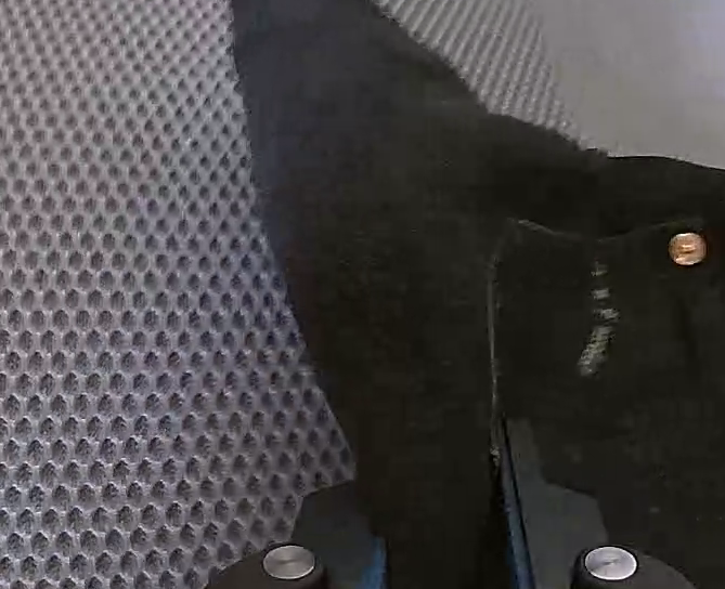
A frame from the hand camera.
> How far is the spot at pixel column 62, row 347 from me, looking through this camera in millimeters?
Roughly 151 mm.
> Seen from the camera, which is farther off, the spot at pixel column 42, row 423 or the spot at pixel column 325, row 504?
The spot at pixel column 42, row 423.
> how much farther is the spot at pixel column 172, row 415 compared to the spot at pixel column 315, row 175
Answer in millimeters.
Roughly 23 mm.
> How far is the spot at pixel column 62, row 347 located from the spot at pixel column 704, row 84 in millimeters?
Roughly 337 mm.
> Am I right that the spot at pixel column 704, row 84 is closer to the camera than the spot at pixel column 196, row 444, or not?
No.
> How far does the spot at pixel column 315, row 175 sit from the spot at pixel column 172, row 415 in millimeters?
Roughly 69 mm.
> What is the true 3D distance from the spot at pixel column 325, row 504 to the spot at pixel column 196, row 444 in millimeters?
Roughly 63 mm.
